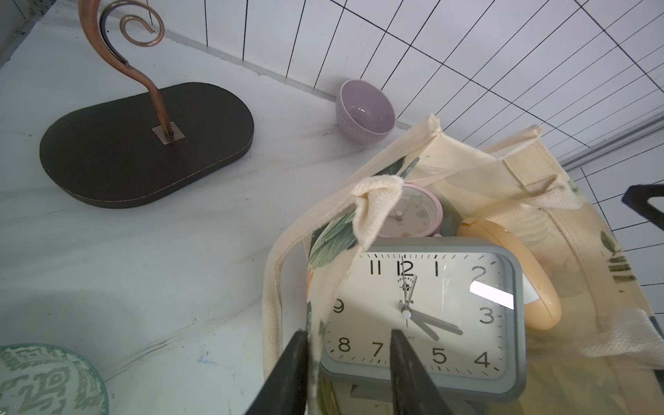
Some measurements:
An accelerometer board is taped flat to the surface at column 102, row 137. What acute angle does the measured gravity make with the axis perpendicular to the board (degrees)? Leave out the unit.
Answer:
1
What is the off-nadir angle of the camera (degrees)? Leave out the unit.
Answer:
33
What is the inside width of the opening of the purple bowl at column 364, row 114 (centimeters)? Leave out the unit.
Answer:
10
